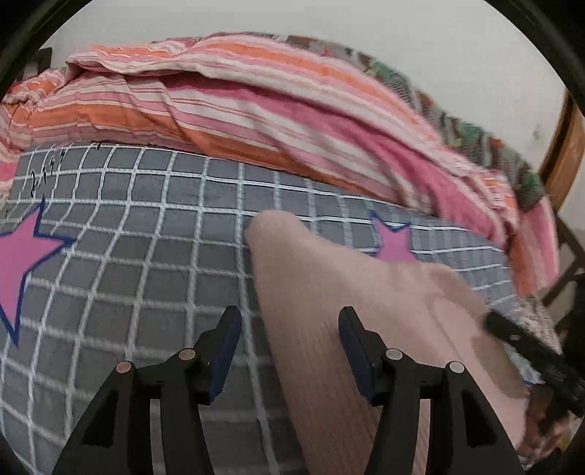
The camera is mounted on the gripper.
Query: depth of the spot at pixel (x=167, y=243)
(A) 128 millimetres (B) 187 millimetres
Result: (B) 187 millimetres
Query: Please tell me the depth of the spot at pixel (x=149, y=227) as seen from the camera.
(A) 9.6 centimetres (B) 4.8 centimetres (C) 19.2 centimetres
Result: (C) 19.2 centimetres
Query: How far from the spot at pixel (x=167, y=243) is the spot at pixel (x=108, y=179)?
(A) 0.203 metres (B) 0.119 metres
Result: (B) 0.119 metres
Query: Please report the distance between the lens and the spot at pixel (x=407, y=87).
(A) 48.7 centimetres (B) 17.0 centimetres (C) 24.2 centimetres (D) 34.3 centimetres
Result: (D) 34.3 centimetres
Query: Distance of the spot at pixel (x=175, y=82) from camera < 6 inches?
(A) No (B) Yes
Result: (A) No
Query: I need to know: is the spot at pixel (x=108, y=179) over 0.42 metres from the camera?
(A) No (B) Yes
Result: (A) No
